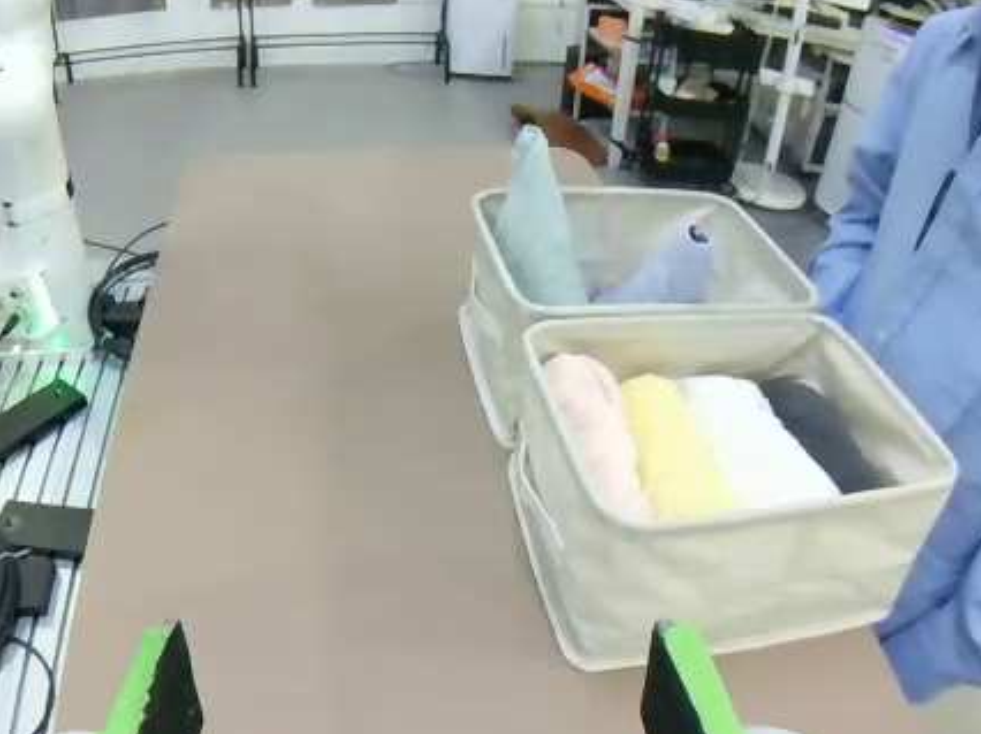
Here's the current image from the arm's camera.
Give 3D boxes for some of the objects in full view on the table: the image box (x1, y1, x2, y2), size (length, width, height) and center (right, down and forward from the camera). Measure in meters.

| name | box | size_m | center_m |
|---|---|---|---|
| white fabric storage basket | [509, 315, 956, 670] | [0.301, 0.233, 0.140] | [0.174, 0.080, 0.611] |

